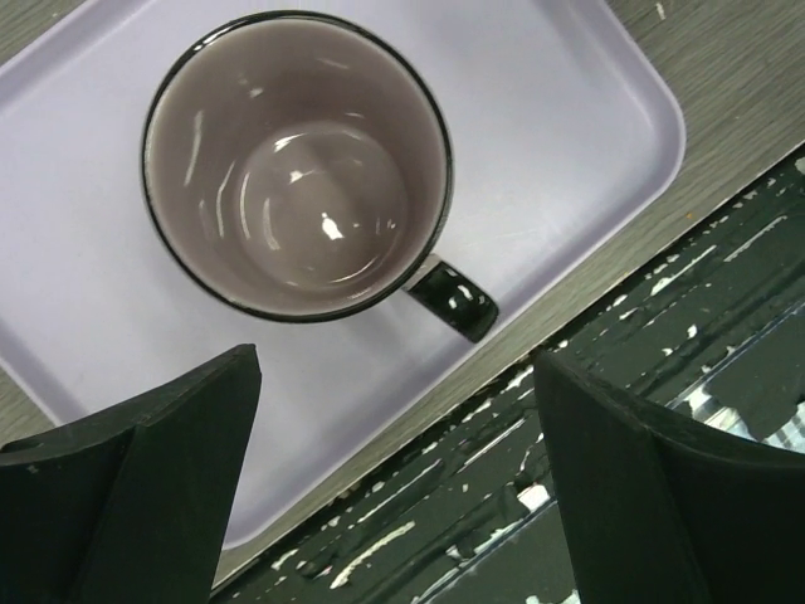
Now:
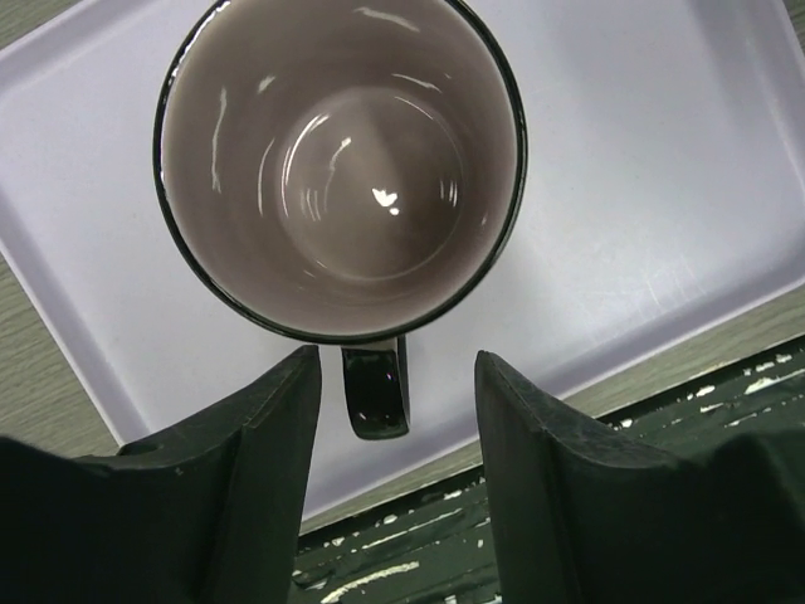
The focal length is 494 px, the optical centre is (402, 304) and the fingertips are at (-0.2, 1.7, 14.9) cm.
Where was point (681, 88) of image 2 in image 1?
[533, 58]
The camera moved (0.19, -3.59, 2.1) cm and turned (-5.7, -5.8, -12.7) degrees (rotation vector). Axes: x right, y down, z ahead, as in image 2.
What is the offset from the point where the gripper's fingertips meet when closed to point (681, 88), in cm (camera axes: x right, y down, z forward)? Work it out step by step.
Same point in image 1: (533, 58)
Lens distortion: small
With the camera's turn undone = (533, 58) rotated by (5.7, 5.8, 12.7) degrees = (659, 27)
Shift in y = 27 − 88 = -61 px
Pixels from centre = 27 − 304 = -277 px
Depth = (focal length × move down − pixels from centre × move ahead) ÷ shift = (494 × (-3.59) − (-277) × 2.1) ÷ (-61) = (-1773.46 − (-581.7)) ÷ (-61) = -1191.76 ÷ (-61) = 19.5 cm
Right of the camera = (x − centre x) × depth ÷ focal length = (681 − 402) × 19.5 ÷ 494 = 11.0 cm
Down from the camera = (y − centre y) × depth ÷ focal length = (88 − 304) × 19.5 ÷ 494 = -8.5 cm
From the fingertips = (right, down, depth) − fingertips = (11.0, -8.5, 19.5) − (-0.2, 1.7, 14.9) = (11.2, -10.2, 4.6) cm
Would the fingertips close on that exact spot? no
